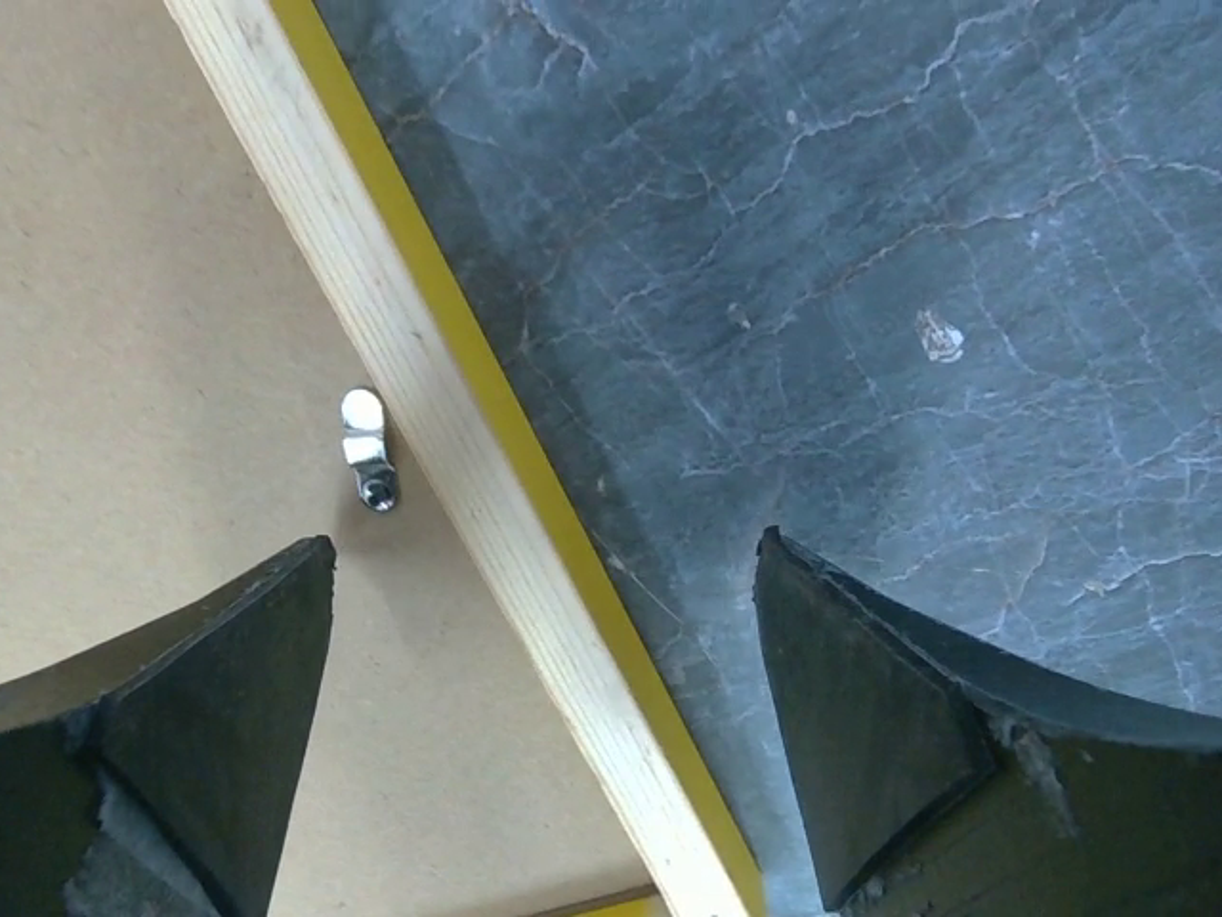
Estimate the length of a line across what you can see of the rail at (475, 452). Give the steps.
True size ≈ 2.1 cm
Edges: (426, 479), (527, 424)
Size in pixels = sqrt((527 - 426)^2 + (479 - 424)^2) = 115 px
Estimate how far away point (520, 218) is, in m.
0.143
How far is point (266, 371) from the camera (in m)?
0.159
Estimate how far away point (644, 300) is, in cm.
14.5
